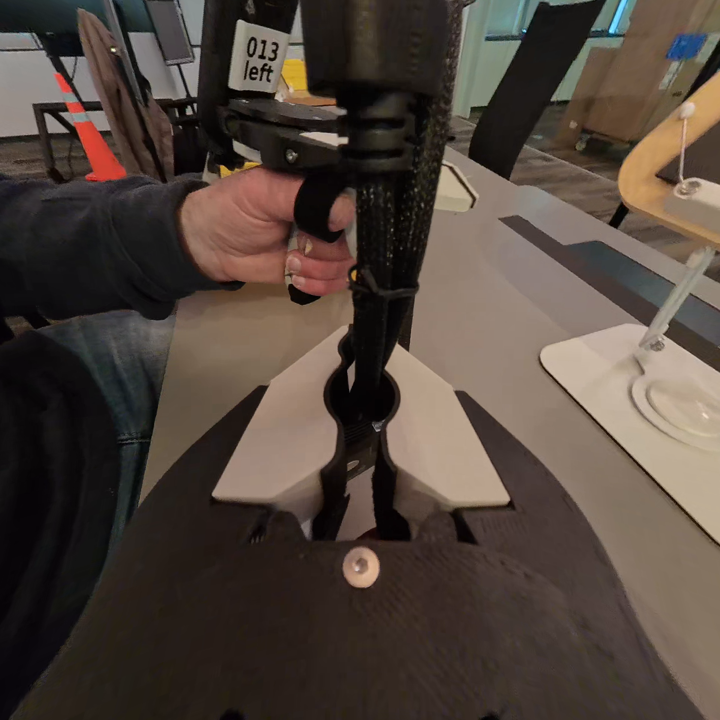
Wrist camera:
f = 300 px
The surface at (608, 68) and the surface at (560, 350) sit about 421.1 cm from each other.
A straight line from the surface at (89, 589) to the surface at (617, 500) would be 41.6 cm long.
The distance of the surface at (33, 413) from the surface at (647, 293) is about 72.6 cm.
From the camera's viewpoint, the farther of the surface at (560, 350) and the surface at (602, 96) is the surface at (602, 96).
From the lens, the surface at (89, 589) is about 23.0 cm away.
